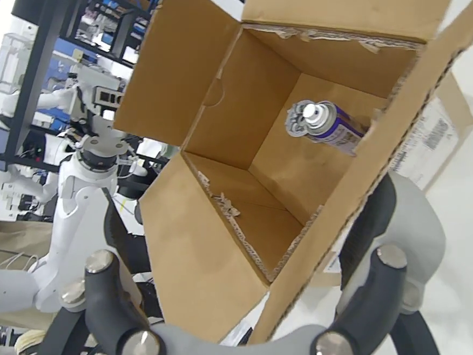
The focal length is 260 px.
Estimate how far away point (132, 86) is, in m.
0.36
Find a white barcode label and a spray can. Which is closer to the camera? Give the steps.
White barcode label: pixel (432, 141), depth ≈ 23.4 cm
Spray can: pixel (329, 125), depth ≈ 29.7 cm
Compare the depths: 23.4 < 29.7
Answer: white barcode label
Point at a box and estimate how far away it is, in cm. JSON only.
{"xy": [244, 214], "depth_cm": 33.7}
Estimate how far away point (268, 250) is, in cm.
28.5
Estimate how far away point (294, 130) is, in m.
0.34
